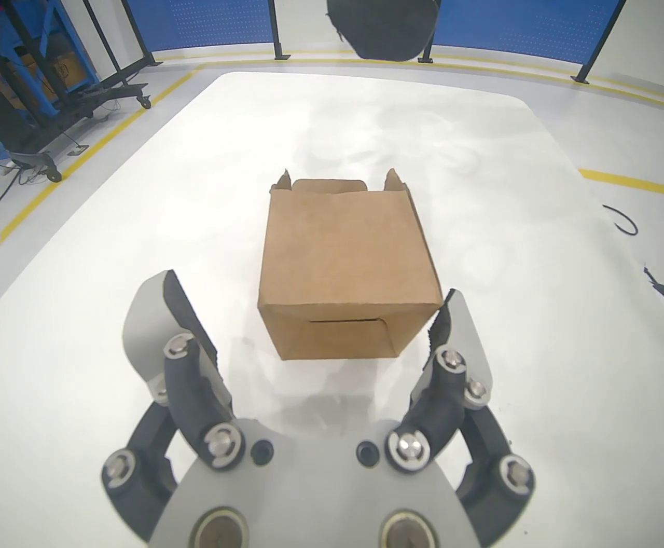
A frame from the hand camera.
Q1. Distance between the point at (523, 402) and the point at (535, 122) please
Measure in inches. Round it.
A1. 19 inches

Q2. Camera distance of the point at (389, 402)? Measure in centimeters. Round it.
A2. 15 centimeters

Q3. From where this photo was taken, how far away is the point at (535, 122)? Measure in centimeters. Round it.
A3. 38 centimeters

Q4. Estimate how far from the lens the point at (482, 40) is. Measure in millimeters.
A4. 2094 millimeters

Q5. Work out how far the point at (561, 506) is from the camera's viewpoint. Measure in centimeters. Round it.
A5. 12 centimeters

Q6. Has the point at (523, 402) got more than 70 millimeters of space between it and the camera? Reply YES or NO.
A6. YES

